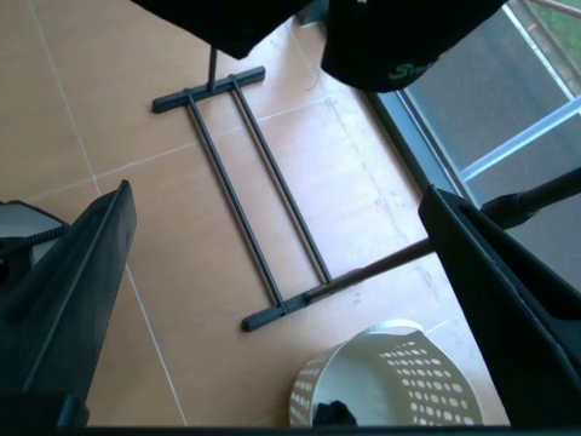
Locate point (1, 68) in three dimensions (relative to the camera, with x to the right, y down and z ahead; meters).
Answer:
(-0.911, -0.475, 1.131)

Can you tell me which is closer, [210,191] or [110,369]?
[110,369]

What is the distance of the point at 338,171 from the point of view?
4.118 ft

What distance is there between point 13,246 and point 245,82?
85.0cm

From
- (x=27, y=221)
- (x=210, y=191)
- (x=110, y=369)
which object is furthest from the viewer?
(x=210, y=191)

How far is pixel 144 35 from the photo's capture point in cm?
128.8

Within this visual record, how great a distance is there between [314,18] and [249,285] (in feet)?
3.153

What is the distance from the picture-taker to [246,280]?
1.145m

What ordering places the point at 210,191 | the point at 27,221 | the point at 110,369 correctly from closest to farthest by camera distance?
the point at 27,221
the point at 110,369
the point at 210,191

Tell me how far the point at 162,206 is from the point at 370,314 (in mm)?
694

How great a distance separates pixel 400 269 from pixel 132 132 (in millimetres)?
928

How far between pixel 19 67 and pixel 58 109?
197 millimetres

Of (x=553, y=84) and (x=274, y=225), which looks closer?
(x=553, y=84)

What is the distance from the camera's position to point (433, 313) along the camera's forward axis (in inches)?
46.56

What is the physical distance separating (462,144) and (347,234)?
417 millimetres

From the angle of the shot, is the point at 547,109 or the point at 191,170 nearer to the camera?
the point at 547,109

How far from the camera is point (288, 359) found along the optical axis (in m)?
1.111

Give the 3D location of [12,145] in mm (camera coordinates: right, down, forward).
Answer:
(-832, -217, 1079)

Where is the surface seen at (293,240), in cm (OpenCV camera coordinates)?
(0.7, 6.8, 119.1)

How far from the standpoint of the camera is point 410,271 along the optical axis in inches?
47.58

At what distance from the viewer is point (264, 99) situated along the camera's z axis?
1.293m

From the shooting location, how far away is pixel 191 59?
1306mm

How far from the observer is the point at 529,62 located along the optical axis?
3.005 ft
